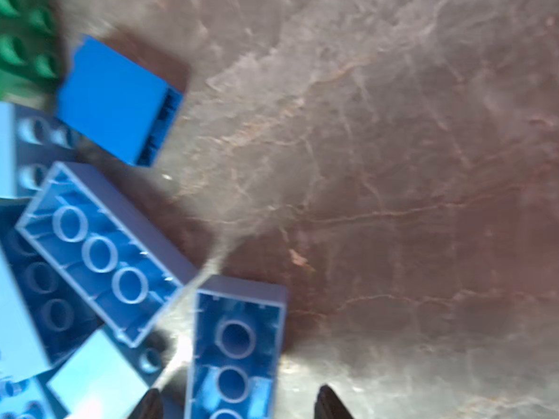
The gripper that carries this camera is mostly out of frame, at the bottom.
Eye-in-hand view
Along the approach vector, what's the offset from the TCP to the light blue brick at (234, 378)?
1.8 centimetres.
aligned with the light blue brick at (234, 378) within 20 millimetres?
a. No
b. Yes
b
